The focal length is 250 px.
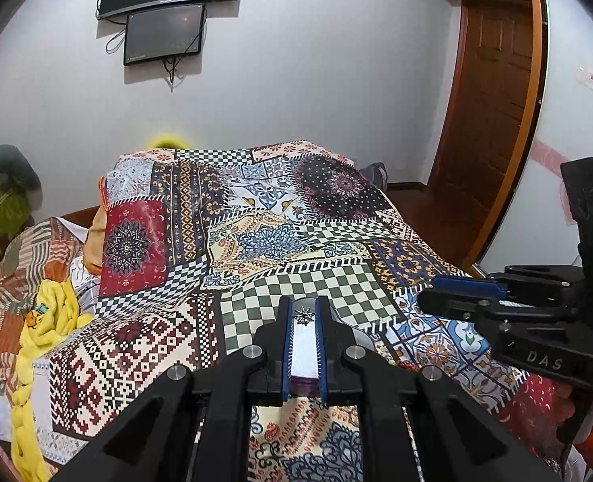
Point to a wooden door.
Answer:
(497, 102)

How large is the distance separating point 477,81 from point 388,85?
0.779 m

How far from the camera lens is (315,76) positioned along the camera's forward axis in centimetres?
122.0

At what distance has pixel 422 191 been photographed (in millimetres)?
2046

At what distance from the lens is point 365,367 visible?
0.231ft

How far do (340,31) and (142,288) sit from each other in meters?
1.594

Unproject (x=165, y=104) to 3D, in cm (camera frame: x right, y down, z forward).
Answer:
(-68.4, -70.7, 100.8)

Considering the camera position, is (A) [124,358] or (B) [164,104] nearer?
(A) [124,358]

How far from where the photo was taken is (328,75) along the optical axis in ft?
4.059

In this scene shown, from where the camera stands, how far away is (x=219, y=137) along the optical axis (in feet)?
4.106

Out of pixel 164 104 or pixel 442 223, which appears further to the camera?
pixel 442 223

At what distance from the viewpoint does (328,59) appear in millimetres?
1172

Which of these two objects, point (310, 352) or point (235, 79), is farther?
point (235, 79)

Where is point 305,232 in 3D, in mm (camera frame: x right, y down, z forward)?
(17, -16, 457)

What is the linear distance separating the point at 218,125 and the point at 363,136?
98.9cm

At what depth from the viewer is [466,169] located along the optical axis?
1.550 m

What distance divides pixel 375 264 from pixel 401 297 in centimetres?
6.7

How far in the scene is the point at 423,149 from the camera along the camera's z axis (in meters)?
1.886
